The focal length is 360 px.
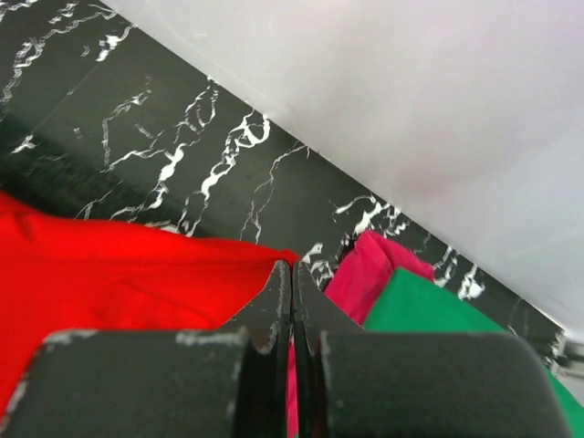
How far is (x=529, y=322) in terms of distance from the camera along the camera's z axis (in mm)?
361

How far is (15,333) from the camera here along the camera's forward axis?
25.5cm

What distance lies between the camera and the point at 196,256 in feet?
0.93

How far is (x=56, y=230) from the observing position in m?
0.26

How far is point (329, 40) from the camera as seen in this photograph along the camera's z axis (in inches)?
8.21

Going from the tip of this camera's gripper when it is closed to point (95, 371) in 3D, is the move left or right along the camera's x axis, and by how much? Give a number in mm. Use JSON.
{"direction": "left", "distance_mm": 16}

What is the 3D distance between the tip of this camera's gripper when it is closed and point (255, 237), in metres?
0.15

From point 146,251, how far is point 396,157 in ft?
0.68

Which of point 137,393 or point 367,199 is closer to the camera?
point 137,393

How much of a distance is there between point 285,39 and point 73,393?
23.6 cm

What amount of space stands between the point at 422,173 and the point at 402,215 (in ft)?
0.24

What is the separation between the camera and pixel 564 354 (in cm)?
36.9

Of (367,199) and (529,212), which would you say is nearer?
(529,212)

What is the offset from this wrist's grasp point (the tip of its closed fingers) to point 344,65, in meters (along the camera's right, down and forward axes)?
(0.032, -0.117, 0.070)

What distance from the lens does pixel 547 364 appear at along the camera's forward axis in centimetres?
35.9

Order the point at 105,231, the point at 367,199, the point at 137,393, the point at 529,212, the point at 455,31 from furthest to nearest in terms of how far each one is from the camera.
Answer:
the point at 367,199
the point at 105,231
the point at 529,212
the point at 455,31
the point at 137,393

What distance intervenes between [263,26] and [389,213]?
0.634ft

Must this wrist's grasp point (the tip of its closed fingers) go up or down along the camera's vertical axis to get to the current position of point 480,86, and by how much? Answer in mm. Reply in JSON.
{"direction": "up", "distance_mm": 90}

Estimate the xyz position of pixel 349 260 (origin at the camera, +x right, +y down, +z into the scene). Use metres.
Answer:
(0.046, 0.032, 0.306)

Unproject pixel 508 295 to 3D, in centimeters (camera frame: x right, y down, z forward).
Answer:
(21.6, 7.3, 35.9)

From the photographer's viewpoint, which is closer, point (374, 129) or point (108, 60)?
point (374, 129)

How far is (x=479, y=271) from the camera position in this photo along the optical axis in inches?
13.92

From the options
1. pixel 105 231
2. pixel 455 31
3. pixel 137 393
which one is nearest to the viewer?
pixel 137 393

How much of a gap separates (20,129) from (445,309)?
347mm

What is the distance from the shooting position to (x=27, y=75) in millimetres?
268

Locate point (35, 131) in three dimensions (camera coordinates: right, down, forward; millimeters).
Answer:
(-194, -68, 263)

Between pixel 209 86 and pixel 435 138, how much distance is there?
19.2 cm
